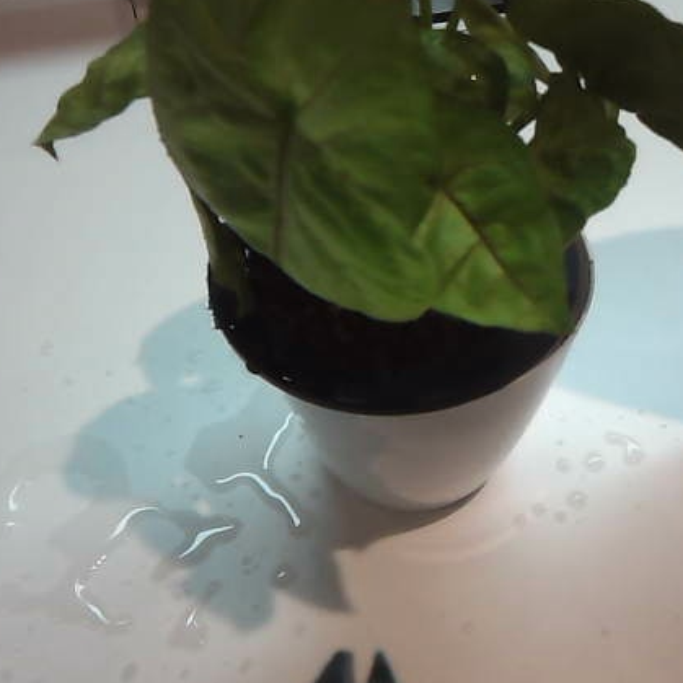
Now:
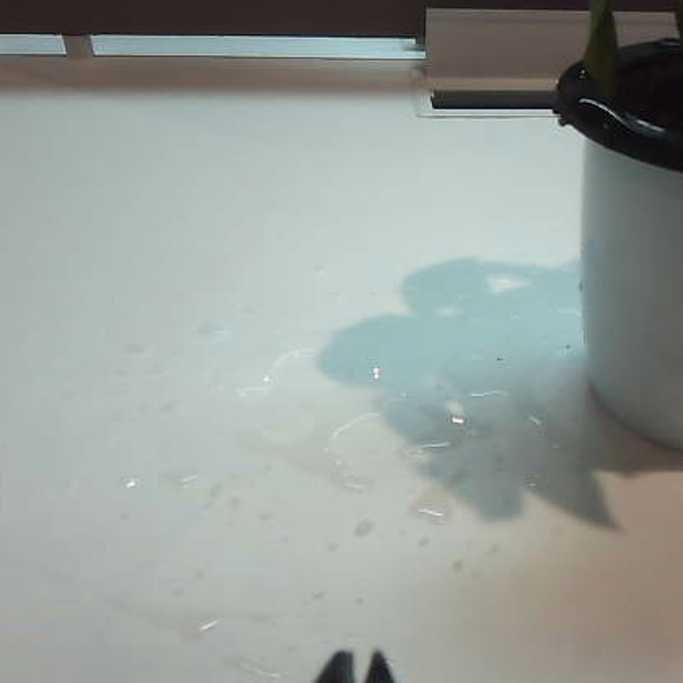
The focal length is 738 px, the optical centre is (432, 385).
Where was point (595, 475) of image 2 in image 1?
[334, 555]
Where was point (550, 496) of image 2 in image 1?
[293, 590]
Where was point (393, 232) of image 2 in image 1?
[121, 277]
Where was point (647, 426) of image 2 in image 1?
[372, 500]
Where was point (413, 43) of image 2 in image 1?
out of view
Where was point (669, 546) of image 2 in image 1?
[393, 618]
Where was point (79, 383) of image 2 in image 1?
out of view
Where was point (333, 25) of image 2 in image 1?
out of view
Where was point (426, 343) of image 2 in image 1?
[169, 429]
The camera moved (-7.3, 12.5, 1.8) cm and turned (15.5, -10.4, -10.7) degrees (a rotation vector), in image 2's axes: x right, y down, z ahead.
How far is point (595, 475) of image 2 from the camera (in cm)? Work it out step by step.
Same point in image 1: (334, 555)
Lens distortion: small
Without the rotation = (334, 555) rotated by (-15.5, 10.4, 10.7) degrees = (413, 770)
Parallax in y = 770 − 475 = 295 px
Pixels from centre = 770 − 385 = 385 px
Depth = (focal length × move down − pixels from centre × move ahead) / parallax = (738 × 12.5 − 385 × 1.8) / 295 = (9225 − 693) / 295 = 8532 / 295 = 28.9 cm
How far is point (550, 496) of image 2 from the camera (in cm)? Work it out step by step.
Same point in image 1: (293, 590)
Lens distortion: small
Without the rotation = (293, 590) rotated by (-15.5, 10.4, 10.7) degrees = (362, 799)
Parallax in y = 799 − 496 = 303 px
Pixels from centre = 799 − 385 = 414 px
Depth = (focal length × move down − pixels from centre × move ahead) / parallax = (738 × 12.5 − 414 × 1.8) / 303 = (9225 − 745.2) / 303 = 8479.8 / 303 = 28.0 cm
